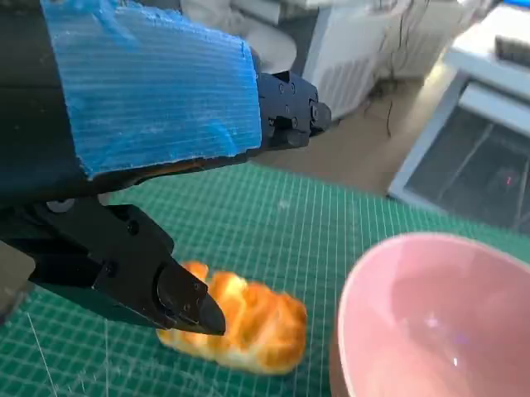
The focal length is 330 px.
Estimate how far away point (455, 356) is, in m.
0.238
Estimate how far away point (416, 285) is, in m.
0.238
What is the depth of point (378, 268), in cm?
21.3
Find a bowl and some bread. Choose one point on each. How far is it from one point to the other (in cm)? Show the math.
Bowl: pixel (433, 322), depth: about 24.6 cm
Bread: pixel (263, 339), depth: about 20.2 cm
Difference in the image plane: about 13.0 cm
Depth difference = 24.6 - 20.2 = 4.4 cm
Straight-line distance = sqrt(difference in the image plane^2 + depth difference^2) = sqrt(13.0^2 + 4.4^2) = 13.7 cm
